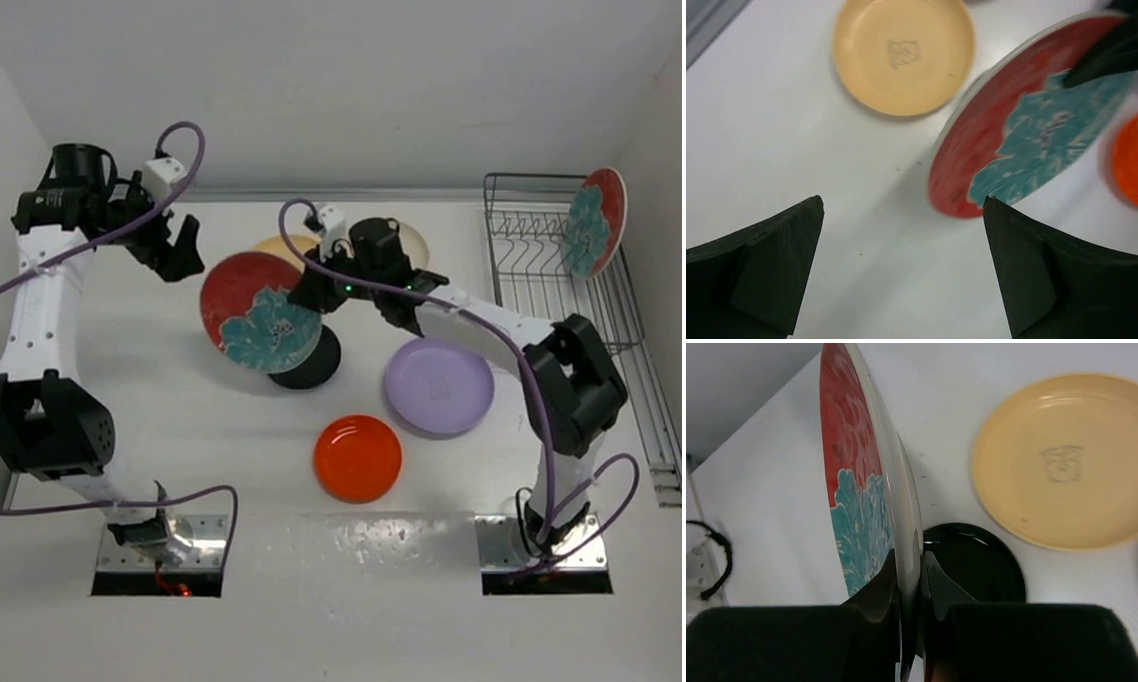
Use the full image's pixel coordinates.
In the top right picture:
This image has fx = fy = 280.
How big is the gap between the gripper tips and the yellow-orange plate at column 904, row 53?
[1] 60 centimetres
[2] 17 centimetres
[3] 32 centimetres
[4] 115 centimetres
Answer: [3] 32 centimetres
